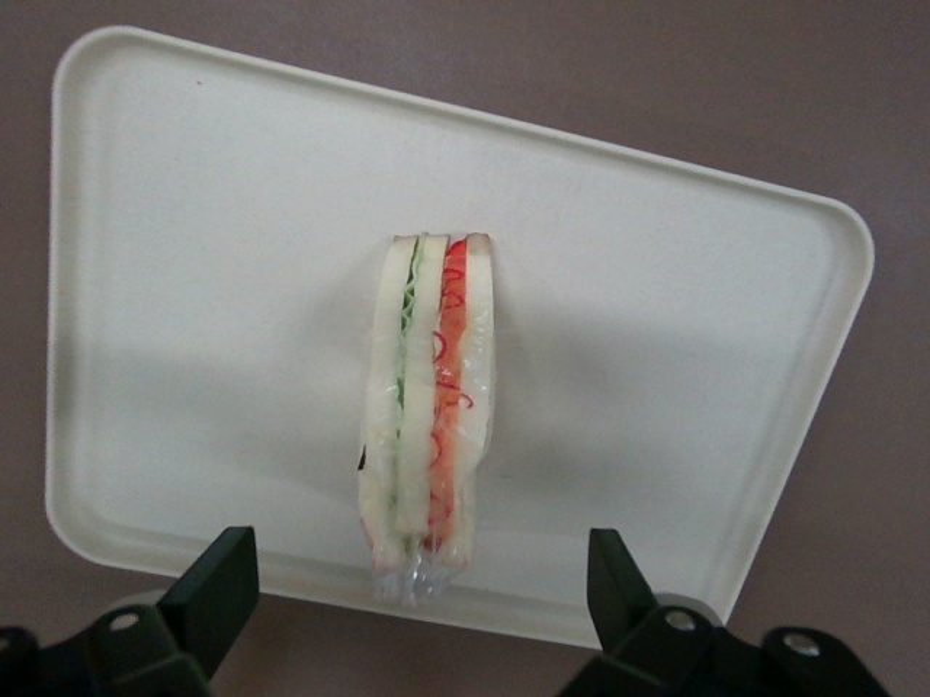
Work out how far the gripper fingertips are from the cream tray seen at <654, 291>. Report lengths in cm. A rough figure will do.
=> 17 cm
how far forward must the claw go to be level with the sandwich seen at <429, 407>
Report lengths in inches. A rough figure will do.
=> 2 in
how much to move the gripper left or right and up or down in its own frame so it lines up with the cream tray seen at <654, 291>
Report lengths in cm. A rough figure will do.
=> right: 10 cm, up: 6 cm
